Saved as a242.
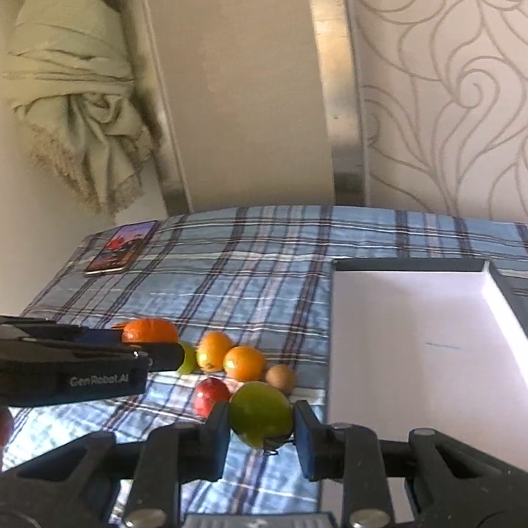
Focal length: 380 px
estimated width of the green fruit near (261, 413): 26 mm.
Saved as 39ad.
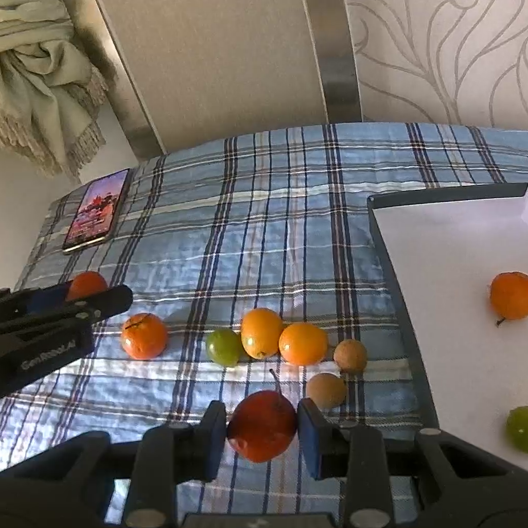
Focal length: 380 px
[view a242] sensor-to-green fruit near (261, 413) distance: 136 mm.
